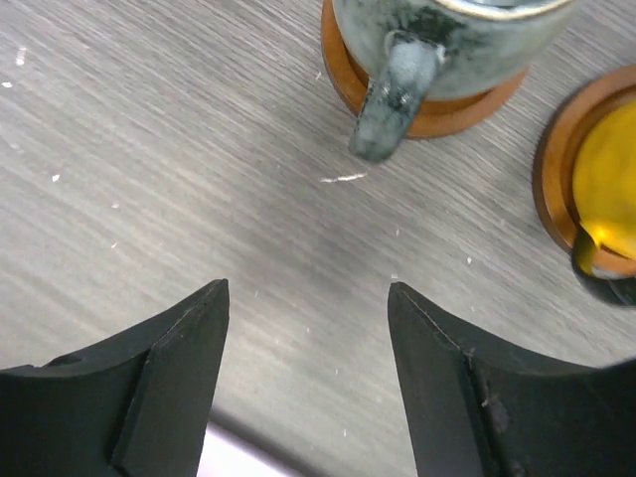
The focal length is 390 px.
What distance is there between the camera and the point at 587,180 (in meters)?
0.186

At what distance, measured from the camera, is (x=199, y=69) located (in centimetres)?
20.8

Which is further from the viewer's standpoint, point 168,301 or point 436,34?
point 168,301

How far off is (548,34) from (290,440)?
0.229 m

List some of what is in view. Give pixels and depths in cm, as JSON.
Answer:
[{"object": "dark brown coaster", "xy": [552, 169], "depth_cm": 20.0}, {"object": "grey-green cup", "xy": [447, 25], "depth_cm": 11.8}, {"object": "orange-tan coaster", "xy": [457, 111], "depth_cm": 19.7}]

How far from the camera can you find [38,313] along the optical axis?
0.223 m

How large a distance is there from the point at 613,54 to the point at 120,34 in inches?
10.33

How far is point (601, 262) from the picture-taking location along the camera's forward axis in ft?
0.671

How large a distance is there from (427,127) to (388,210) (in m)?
0.047

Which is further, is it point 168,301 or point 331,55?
point 168,301

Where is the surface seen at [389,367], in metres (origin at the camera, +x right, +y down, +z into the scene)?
(0.044, 0.071, 0.222)

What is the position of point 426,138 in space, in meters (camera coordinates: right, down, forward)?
(0.061, -0.056, 0.208)

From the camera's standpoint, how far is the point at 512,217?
21.3 cm

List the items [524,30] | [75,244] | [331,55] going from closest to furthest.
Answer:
[524,30]
[331,55]
[75,244]

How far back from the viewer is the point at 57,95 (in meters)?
0.211

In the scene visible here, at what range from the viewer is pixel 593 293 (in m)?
0.217

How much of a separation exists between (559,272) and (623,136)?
0.080m

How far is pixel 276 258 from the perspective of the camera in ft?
0.714
